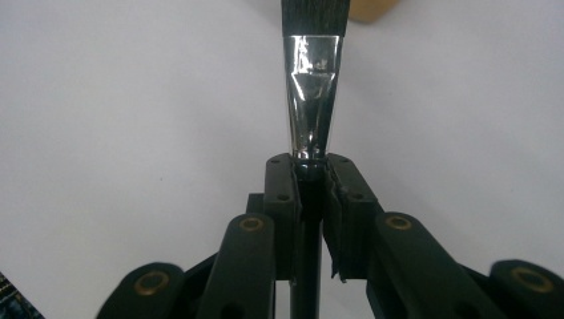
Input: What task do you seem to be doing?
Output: I seem to be gripping a paintbrush, perhaps to pick it up or move it.
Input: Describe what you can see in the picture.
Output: My black gripper jaws are closed around a paintbrush with dark bristles and a silver ferrule, over a plain white surface with part of a tan object at the top edge.
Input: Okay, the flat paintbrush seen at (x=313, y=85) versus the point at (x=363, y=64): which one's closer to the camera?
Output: the flat paintbrush seen at (x=313, y=85)
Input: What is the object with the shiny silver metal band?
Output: A paintbrush
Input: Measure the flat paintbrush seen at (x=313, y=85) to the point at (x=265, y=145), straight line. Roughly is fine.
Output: 107 mm
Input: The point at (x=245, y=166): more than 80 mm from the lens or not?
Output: yep
